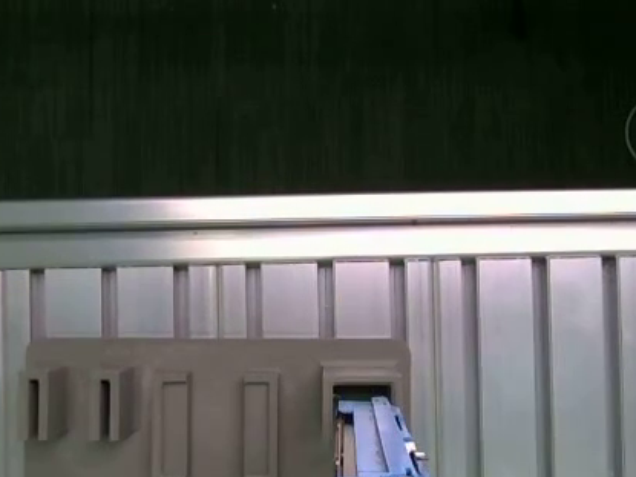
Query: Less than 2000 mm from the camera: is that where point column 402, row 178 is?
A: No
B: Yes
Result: B
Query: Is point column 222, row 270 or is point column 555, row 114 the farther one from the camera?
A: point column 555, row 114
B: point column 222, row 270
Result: A
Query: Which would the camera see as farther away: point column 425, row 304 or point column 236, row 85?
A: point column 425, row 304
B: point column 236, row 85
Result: B
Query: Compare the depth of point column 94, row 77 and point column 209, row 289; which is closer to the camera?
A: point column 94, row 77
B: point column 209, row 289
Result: B
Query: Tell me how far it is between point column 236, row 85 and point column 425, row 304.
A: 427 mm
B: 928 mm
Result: B
